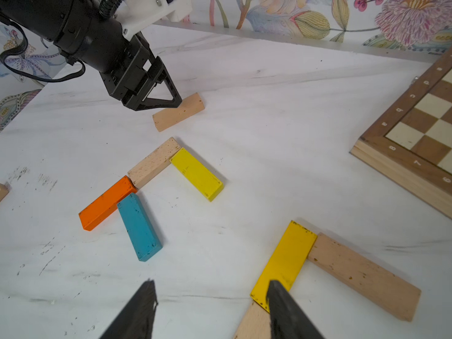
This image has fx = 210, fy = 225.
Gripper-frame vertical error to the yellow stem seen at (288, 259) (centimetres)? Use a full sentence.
The gripper's vertical error to the yellow stem seen at (288, 259), expressed in its own frame, is 8cm down.
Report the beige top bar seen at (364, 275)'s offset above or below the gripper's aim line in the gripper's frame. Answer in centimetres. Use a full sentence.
The up/down move of the end effector in its own frame that lines it up with the beige top bar seen at (364, 275) is 8cm down.
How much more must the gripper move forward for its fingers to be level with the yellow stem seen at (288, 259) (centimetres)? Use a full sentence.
The approach-axis offset between the TCP and the yellow stem seen at (288, 259) is 10cm.
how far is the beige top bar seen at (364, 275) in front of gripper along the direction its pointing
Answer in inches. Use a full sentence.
For the fingertips to be even with the beige top bar seen at (364, 275), the arm must advance 3in.
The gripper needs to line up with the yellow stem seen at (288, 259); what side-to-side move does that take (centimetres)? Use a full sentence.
Centering the tool tip on the yellow stem seen at (288, 259) calls for a sideways translation of 8cm right.
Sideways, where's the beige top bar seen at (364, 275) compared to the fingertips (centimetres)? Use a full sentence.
I need to move sideways to line up with the beige top bar seen at (364, 275), and the move is 15cm right.
